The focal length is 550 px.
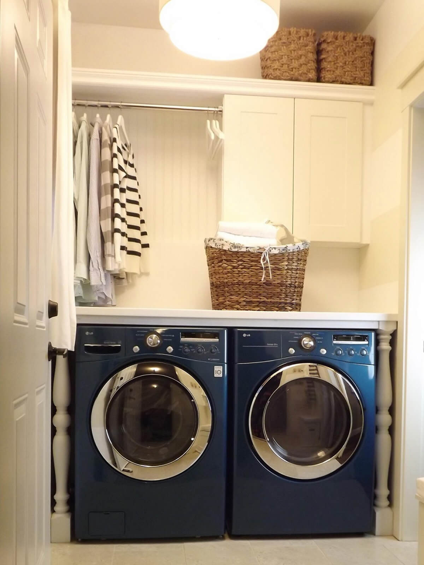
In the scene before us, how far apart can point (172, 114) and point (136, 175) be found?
1.30 ft

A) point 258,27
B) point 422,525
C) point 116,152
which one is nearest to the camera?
point 422,525

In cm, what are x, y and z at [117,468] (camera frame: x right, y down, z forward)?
(-37, 74, 217)

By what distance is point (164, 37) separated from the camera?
2969 mm

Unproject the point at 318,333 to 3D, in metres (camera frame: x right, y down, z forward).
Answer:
(0.44, 0.21, 2.30)

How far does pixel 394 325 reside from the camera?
7.79 feet

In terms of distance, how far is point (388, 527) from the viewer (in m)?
2.33

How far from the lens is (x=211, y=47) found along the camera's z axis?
2211mm

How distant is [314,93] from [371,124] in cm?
33

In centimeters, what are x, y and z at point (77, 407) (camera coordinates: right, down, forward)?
(-53, 49, 218)

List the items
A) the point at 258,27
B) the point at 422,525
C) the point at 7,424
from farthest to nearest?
the point at 258,27 > the point at 422,525 > the point at 7,424

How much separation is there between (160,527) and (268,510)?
436 mm

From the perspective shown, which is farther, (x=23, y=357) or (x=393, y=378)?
(x=393, y=378)

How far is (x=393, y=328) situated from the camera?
237 centimetres

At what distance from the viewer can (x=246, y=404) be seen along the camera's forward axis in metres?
2.25

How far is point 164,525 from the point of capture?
220 cm

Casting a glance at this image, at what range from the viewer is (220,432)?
7.31ft

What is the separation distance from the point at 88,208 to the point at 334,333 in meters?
1.31

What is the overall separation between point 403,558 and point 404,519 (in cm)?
21

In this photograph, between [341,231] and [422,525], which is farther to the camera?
[341,231]

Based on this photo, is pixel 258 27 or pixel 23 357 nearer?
pixel 23 357

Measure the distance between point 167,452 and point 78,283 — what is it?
0.94 meters

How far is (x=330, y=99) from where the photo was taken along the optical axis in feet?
9.15
